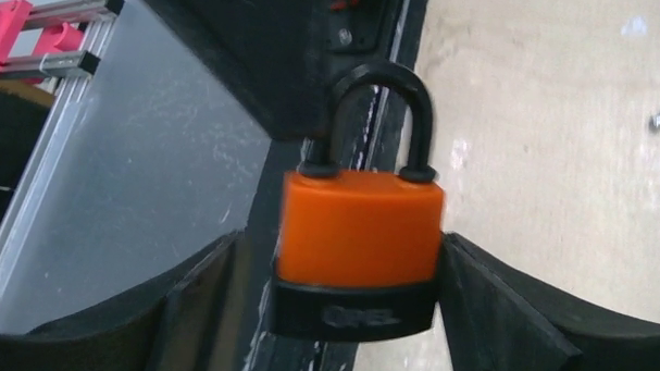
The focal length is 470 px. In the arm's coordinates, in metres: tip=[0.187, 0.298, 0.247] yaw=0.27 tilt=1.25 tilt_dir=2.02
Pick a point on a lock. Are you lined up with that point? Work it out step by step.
Lock: at (360, 242)
Where the gripper would land if lowered straight down: (341, 229)
Error right in the picture ≈ 0.015 m
Error up in the picture ≈ -0.008 m
Picture right, in the arm's axes = (cos(yaw), sin(yaw)) = (cos(0.27), sin(0.27)) = (0.964, 0.267)
Picture up, in the arm's axes = (-sin(yaw), cos(yaw)) = (-0.267, 0.964)
Move = error right × picture right + error up × picture up = 0.015 × (0.964, 0.267) + (-0.008) × (-0.267, 0.964) = (0.017, -0.004) m
Target = tip + move = (0.187, 0.298) + (0.017, -0.004) = (0.204, 0.294) m
Length of the move = √(0.017² + (-0.004)²) = 0.017 m
Lined up (within 0.02 m)? 0.017 < 0.02, so yes
